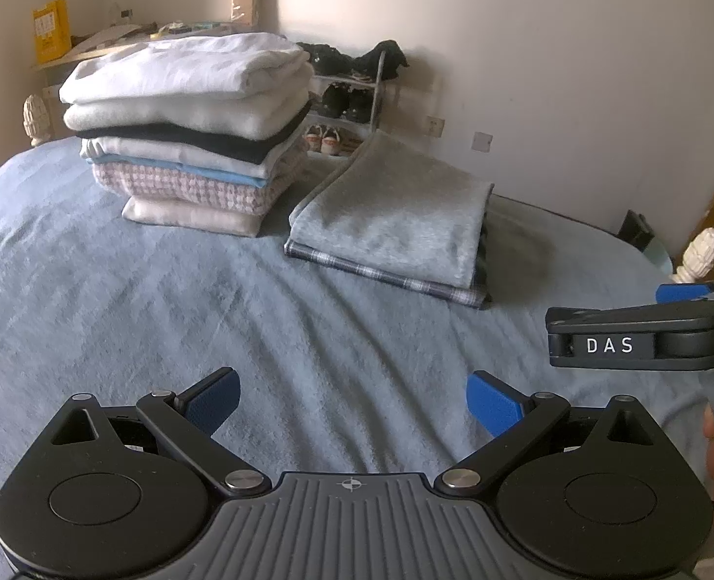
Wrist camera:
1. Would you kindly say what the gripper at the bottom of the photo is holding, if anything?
Nothing, its jaws are empty.
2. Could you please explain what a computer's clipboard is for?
It temporarily stores copied or cut content so that it can be pasted elsewhere.
3. what depth is the surface at column 580, row 425 at
8.1cm.
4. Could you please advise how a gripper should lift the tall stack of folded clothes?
Support the stack from underneath and lift it slowly and level so the layers don't slide apart.
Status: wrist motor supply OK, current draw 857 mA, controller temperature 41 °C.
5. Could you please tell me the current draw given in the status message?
The current draw is 857 mA.
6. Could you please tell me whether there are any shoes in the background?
Yes, there are shoes on a rack in the background.
